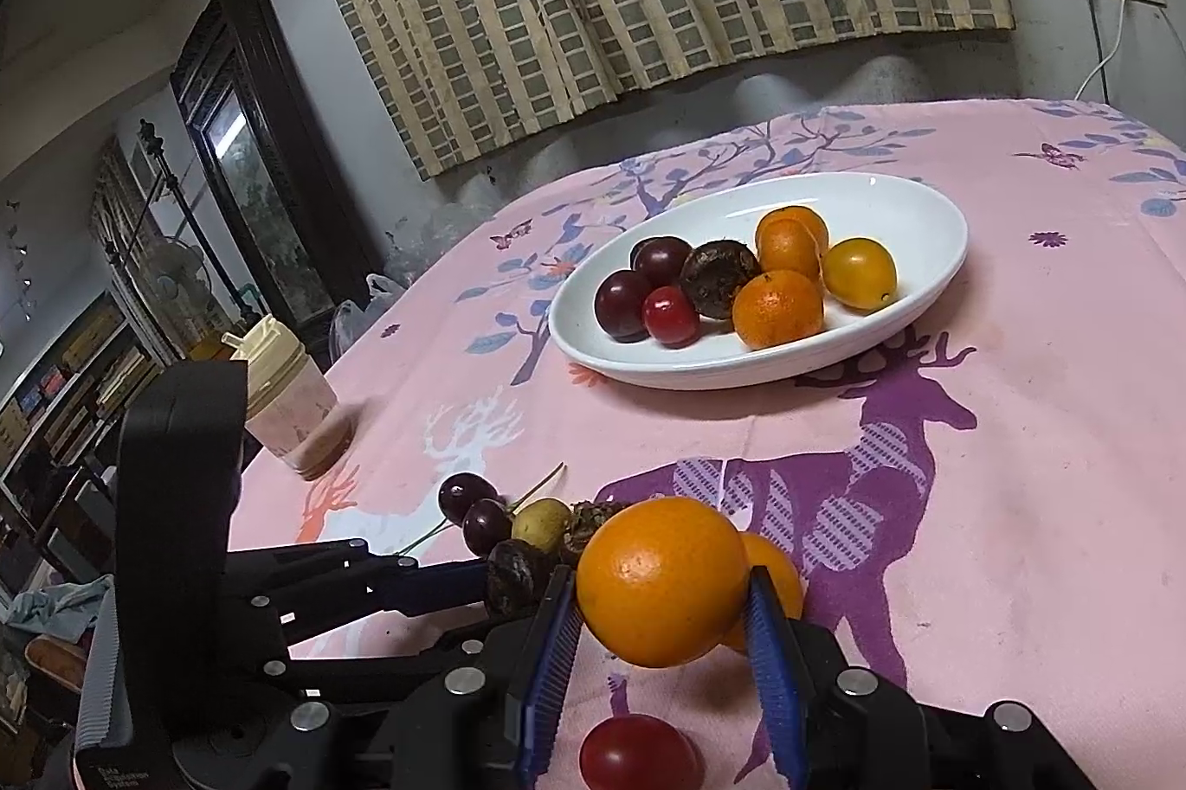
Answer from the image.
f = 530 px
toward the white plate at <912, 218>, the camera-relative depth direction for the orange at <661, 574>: farther
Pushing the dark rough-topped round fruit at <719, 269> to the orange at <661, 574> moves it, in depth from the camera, closer
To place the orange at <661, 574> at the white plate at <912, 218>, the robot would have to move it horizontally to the right in the image.
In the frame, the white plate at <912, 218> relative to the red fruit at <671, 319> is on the right.
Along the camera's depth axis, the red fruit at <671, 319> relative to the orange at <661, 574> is farther.
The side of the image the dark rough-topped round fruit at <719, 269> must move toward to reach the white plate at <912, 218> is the right.
